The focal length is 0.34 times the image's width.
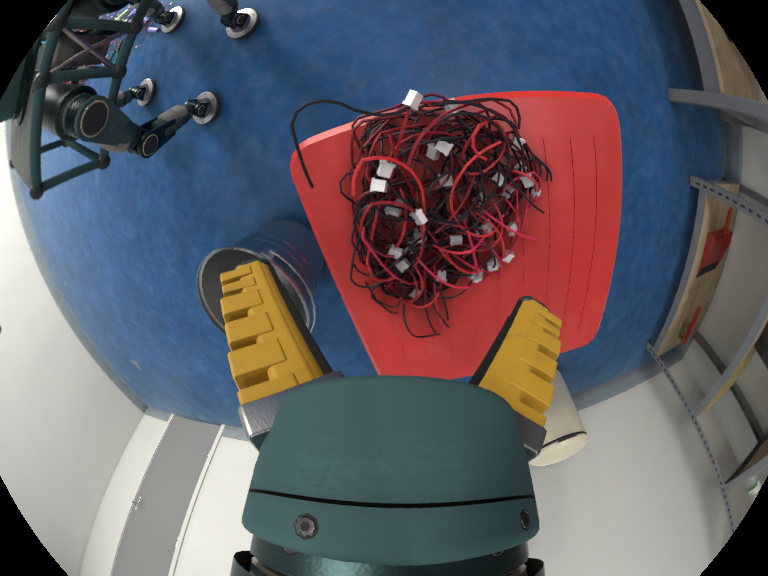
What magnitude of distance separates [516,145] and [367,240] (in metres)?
0.112

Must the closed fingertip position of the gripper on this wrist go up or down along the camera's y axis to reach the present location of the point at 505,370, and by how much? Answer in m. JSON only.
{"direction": "down", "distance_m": 0.018}

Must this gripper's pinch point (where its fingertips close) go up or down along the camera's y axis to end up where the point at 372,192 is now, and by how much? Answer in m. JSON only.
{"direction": "up", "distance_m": 0.060}

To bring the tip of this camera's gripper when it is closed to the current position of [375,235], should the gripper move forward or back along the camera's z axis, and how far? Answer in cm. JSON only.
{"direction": "forward", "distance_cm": 4.4}

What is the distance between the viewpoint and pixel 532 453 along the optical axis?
0.153 ft

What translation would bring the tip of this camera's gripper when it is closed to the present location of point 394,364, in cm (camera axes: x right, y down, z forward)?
(0.5, 7.3, 14.4)

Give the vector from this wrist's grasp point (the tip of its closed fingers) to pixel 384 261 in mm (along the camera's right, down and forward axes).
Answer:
(-5, -27, 70)

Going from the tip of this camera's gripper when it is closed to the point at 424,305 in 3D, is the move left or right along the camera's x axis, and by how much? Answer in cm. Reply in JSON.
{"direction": "right", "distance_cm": 2.5}

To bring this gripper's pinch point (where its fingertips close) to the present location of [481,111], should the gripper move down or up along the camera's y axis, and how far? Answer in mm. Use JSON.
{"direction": "up", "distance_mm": 96}

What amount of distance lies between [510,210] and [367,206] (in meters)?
0.104

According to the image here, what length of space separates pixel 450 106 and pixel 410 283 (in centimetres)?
12.4

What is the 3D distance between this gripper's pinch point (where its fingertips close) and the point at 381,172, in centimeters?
6.6

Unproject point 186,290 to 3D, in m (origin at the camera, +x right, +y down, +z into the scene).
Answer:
(-0.783, 0.010, 0.812)

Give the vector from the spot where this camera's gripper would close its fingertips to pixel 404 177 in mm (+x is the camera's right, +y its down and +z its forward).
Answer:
(5, -66, 9)

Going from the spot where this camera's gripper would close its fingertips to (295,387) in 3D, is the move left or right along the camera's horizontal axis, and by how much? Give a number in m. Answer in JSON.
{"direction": "left", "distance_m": 0.026}

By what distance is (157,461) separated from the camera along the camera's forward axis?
1226mm

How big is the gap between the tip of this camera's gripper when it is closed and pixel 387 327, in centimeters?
12.0

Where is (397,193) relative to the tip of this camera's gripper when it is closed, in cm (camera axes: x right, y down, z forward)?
(0.2, -5.8, 1.4)

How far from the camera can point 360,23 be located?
362mm

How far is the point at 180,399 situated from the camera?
4.663ft
